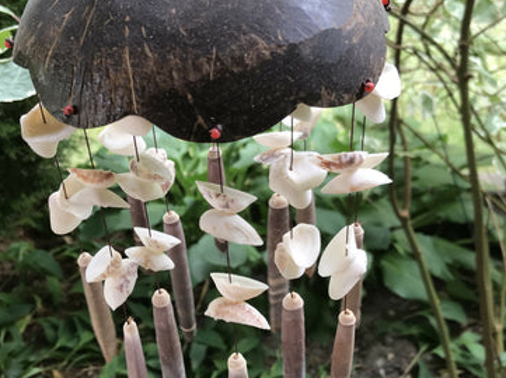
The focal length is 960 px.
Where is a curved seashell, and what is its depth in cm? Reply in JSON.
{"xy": [237, 312], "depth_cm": 37.6}
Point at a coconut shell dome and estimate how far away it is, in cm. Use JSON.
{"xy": [202, 23], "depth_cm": 30.8}
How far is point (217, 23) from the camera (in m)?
0.31
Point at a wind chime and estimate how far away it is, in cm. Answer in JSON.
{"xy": [212, 84], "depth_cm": 30.9}
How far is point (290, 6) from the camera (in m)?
0.31
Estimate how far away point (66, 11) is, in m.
0.33
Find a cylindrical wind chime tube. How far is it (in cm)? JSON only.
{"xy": [272, 269], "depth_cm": 43.5}
